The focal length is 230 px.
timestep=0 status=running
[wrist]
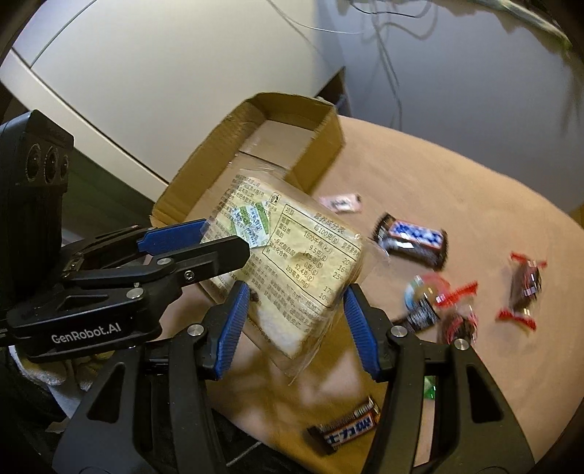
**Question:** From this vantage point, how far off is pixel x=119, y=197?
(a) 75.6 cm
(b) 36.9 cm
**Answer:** (b) 36.9 cm

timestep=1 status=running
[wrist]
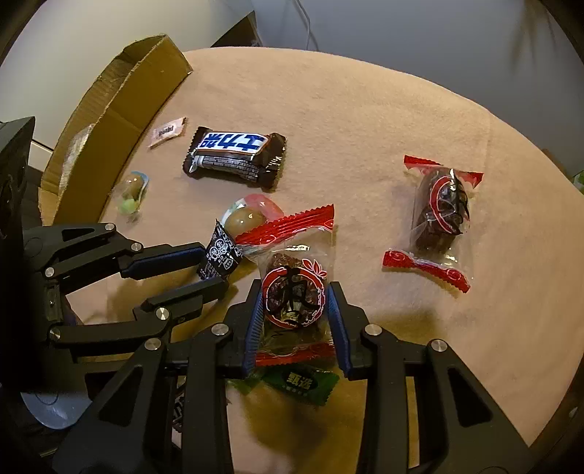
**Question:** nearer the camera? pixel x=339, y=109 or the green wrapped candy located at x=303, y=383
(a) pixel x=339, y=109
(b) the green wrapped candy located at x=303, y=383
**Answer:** (b) the green wrapped candy located at x=303, y=383

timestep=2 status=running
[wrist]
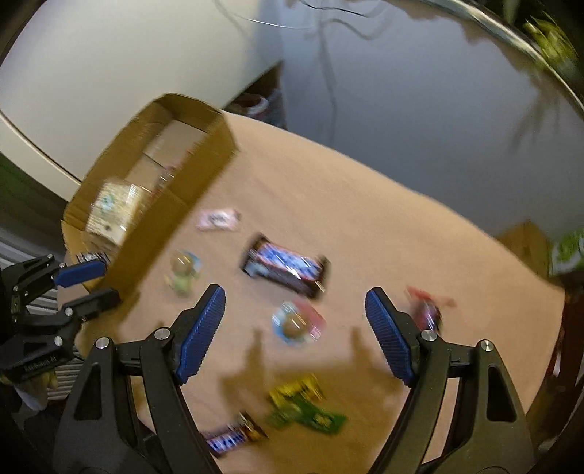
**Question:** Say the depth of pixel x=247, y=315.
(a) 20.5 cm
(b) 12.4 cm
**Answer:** (a) 20.5 cm

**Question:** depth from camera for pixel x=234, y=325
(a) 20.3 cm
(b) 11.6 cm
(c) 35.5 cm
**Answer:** (a) 20.3 cm

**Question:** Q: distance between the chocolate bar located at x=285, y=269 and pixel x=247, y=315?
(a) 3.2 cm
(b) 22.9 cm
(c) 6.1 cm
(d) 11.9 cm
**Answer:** (c) 6.1 cm

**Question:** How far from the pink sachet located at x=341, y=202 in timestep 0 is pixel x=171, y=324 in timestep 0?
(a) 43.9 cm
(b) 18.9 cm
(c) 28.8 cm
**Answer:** (c) 28.8 cm

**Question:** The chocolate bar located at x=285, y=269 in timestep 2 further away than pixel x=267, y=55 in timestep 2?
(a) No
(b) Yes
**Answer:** (a) No

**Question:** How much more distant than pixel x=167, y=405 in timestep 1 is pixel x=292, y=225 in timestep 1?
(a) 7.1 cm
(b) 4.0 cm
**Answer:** (a) 7.1 cm

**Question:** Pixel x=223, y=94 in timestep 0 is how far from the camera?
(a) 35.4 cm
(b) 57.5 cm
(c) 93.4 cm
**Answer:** (a) 35.4 cm

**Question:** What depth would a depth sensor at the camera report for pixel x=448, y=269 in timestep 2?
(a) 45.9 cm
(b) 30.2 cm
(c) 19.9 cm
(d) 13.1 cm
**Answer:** (c) 19.9 cm

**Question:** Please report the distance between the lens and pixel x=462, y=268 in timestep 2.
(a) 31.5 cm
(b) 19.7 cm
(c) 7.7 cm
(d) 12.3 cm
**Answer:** (b) 19.7 cm

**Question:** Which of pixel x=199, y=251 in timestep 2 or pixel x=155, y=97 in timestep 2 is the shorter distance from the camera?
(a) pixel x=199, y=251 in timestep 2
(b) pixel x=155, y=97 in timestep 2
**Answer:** (a) pixel x=199, y=251 in timestep 2

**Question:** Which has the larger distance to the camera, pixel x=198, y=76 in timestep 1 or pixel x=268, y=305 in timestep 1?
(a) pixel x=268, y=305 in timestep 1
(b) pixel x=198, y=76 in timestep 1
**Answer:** (b) pixel x=198, y=76 in timestep 1

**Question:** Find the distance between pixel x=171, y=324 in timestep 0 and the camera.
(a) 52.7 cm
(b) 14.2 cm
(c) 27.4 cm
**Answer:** (c) 27.4 cm

